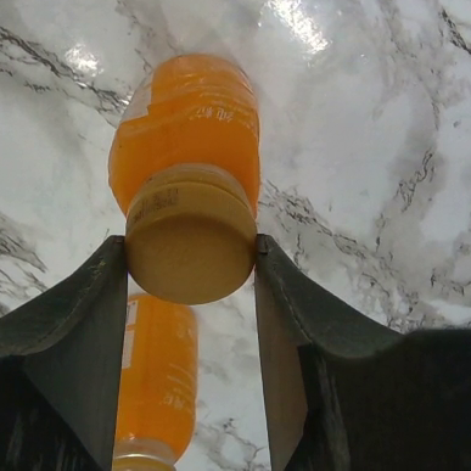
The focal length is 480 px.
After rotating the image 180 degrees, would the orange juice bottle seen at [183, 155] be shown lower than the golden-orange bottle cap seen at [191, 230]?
Yes.
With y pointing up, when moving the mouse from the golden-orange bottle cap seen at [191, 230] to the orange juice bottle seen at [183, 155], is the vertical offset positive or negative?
Positive.
